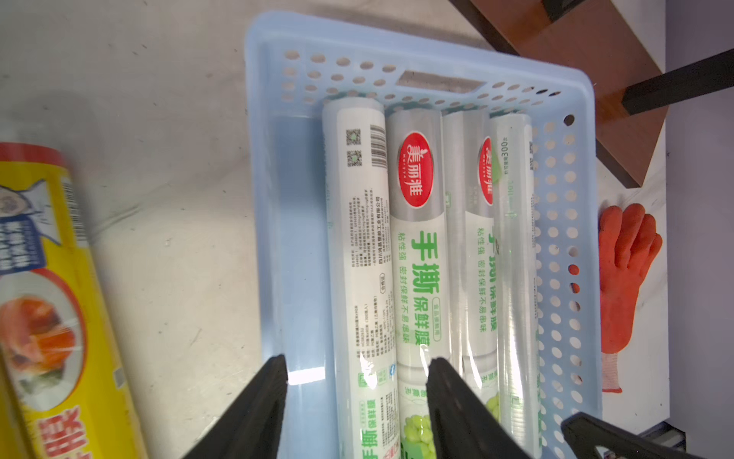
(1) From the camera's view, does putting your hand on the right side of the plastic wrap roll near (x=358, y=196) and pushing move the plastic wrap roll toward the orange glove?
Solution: no
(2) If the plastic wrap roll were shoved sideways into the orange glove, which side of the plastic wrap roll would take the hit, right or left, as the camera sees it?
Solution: right
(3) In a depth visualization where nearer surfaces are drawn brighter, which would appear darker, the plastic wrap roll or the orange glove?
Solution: the orange glove
